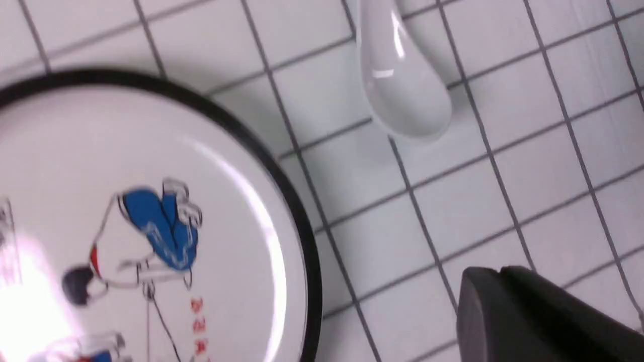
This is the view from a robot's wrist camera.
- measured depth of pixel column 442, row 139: 23.9 cm
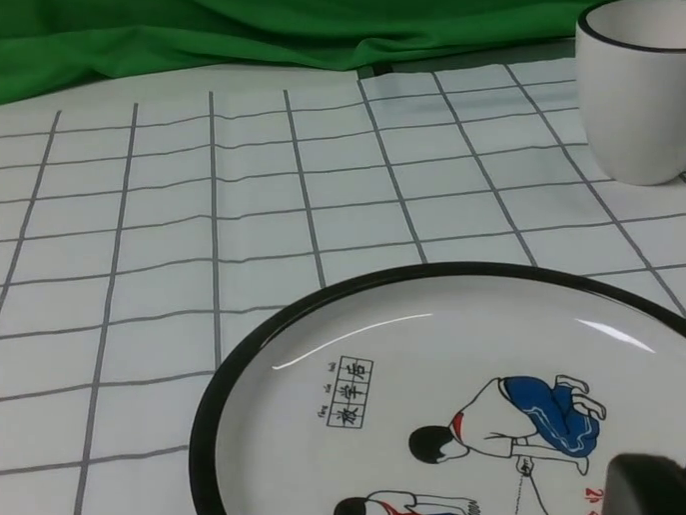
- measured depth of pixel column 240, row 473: 29.4 cm
